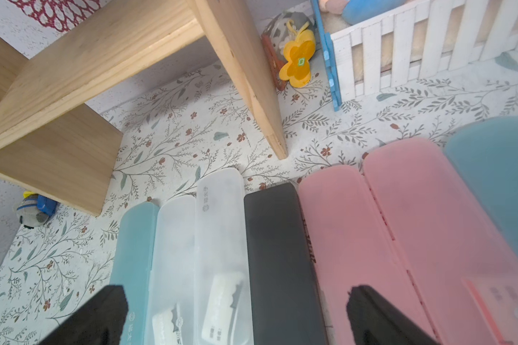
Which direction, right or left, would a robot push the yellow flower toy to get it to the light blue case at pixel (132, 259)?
Left
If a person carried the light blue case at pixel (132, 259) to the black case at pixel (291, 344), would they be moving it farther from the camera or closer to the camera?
Closer
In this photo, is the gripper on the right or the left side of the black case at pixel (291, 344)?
Left
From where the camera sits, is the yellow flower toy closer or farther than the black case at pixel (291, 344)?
Farther
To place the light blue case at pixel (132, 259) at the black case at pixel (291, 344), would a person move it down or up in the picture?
Down
